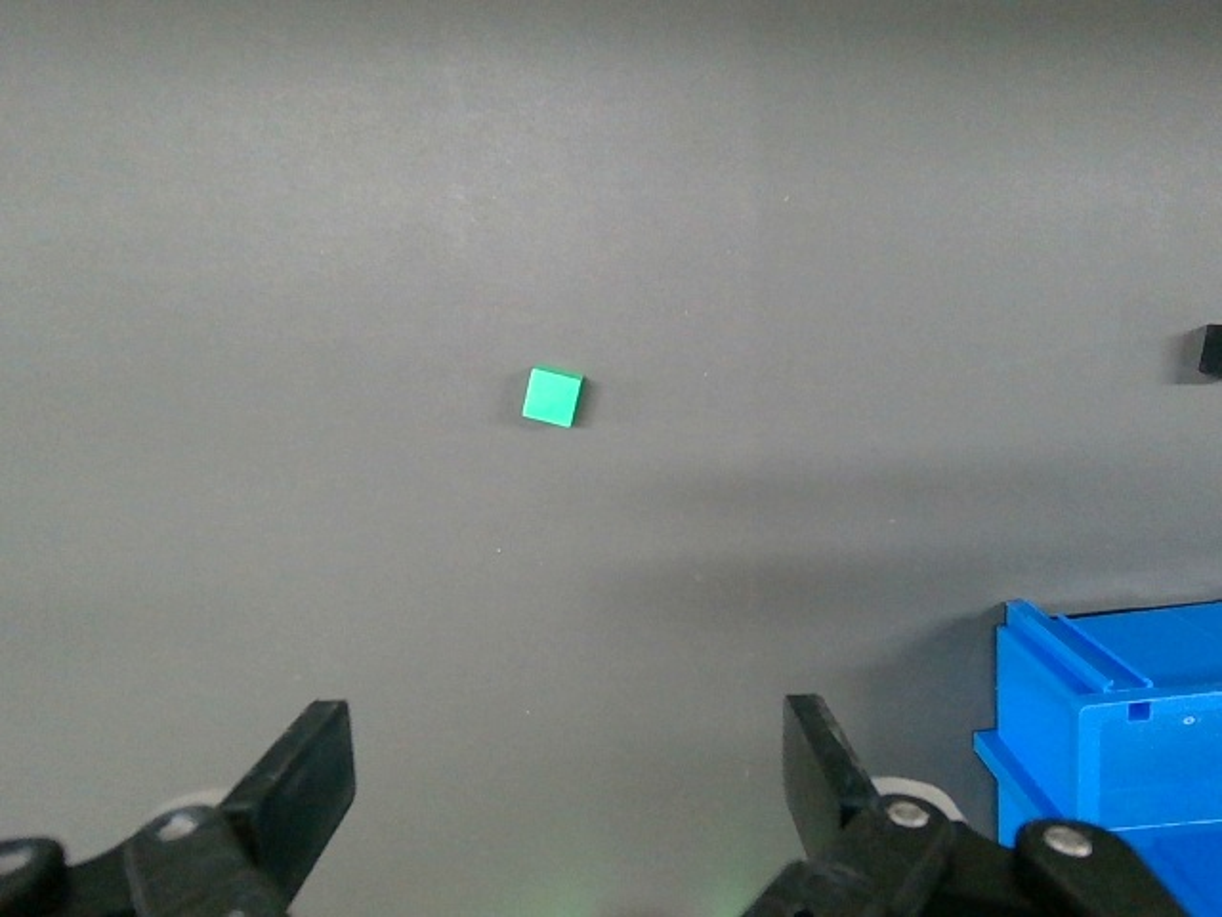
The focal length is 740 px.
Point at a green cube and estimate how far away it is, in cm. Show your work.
Pixel: (554, 390)
Edge pixels: (546, 421), (559, 369)
Size in the image = sqrt((559 - 546)^2 + (421 - 369)^2) = 54 px
Real size ≈ 3.8 cm
Depth = focal length * real size / size in the image = 740 * 3.8 / 54 = 52.1 cm
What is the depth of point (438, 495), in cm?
57.9
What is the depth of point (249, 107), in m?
0.516
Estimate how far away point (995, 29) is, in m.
0.496
